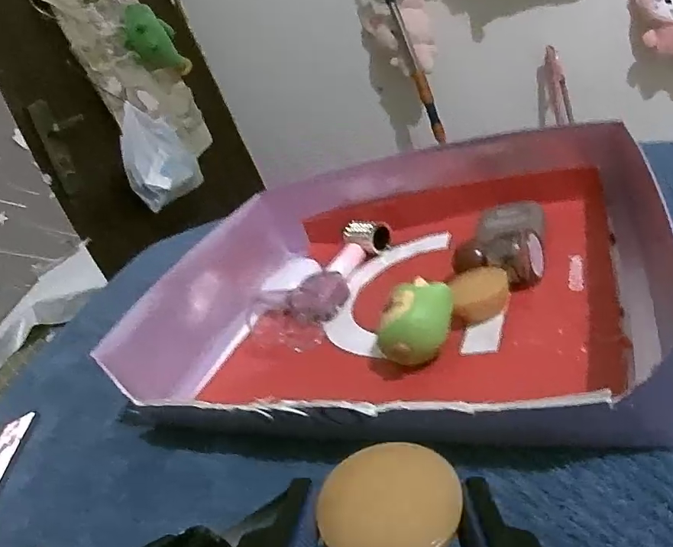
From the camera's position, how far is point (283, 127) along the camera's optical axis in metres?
1.593

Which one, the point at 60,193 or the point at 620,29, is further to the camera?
the point at 620,29

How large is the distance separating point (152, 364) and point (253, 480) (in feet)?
0.436

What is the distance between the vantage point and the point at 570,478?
14.7 centimetres

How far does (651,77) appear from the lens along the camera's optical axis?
42.56 inches

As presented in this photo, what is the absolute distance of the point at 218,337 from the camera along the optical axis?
0.363 metres

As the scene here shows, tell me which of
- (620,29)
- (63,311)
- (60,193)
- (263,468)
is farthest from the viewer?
(620,29)

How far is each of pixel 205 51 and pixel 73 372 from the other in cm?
137.6

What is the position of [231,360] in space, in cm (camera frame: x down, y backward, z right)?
(6.0, -32.6, -7.6)

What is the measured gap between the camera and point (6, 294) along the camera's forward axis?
0.747 meters

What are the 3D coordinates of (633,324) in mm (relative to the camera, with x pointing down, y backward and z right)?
(19, -195, 144)

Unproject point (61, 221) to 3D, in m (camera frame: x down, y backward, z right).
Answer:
(-0.140, -0.890, -0.593)

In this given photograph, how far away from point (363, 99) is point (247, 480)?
1411mm

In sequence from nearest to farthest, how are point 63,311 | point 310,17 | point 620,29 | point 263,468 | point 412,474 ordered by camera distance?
point 412,474 → point 263,468 → point 63,311 → point 620,29 → point 310,17

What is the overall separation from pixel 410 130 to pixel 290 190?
114.8cm

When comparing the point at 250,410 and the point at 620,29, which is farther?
the point at 620,29

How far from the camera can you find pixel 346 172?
0.386m

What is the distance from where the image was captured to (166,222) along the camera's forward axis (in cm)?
124.7

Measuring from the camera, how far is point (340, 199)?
402mm

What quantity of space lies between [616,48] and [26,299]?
5.218 feet

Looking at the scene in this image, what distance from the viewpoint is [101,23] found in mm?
1054

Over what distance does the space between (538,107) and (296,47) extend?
772 mm

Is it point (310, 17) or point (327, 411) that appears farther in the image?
point (310, 17)
